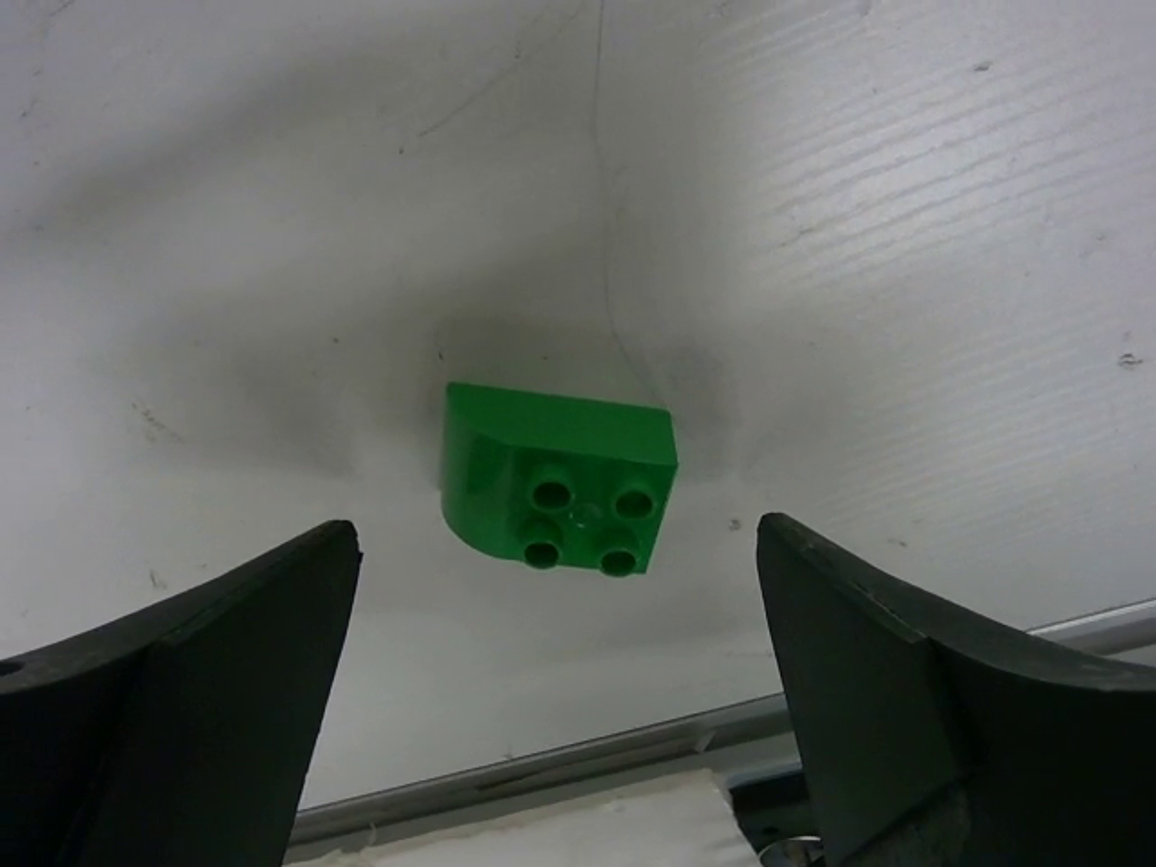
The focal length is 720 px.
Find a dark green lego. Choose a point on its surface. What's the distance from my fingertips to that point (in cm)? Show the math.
Where the fingertips would meet: pixel (556, 531), depth ≈ 14.9 cm
Dark green lego: pixel (555, 479), depth ≈ 13.7 cm
Ahead = object depth − fingertip depth = 13.7 − 14.9 = -1.2 cm
Right of the fingertips ≈ 0.0 cm
Down from the fingertips ≈ -1.1 cm
Total distance = √(ahead² + right² + down²) = √((-1.2)² + 0.0² + (-1.1)²) = 1.6 cm
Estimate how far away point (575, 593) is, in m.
0.188
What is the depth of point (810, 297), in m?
0.138
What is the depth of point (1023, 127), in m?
0.120
